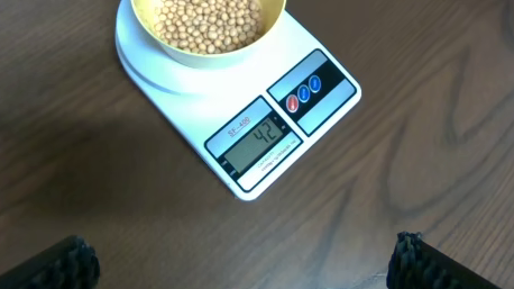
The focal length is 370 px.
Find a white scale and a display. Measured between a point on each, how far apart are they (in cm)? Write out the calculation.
White scale: at (251, 111), depth ≈ 31.7 cm
Display: at (262, 136), depth ≈ 31.3 cm
Gap across the image ≈ 2.3 cm
Depth gap = 31.7 − 31.3 = 0.4 cm
Distance = √(gap across the image² + depth gap²) = √(2.3² + 0.4²) = 2.3 cm
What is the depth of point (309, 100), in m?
0.33
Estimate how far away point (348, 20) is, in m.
0.38
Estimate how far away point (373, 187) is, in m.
0.33
